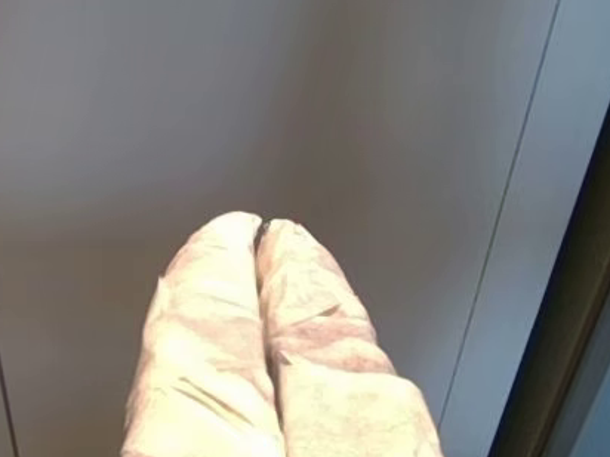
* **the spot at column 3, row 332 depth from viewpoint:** 88 cm.
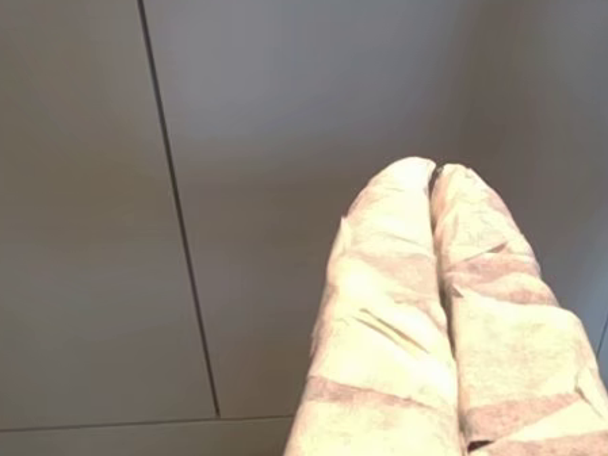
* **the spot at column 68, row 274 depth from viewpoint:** 92 cm.
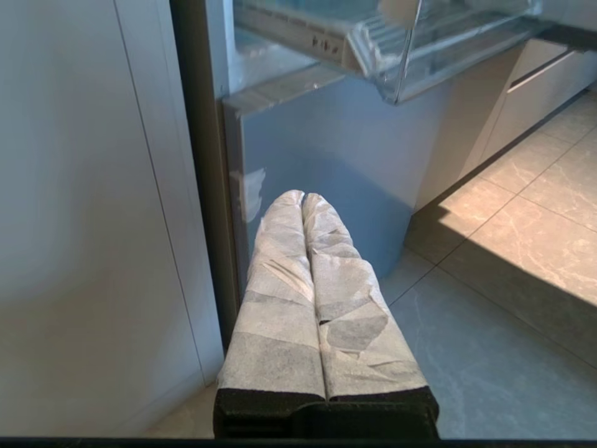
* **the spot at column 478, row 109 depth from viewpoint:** 135 cm.
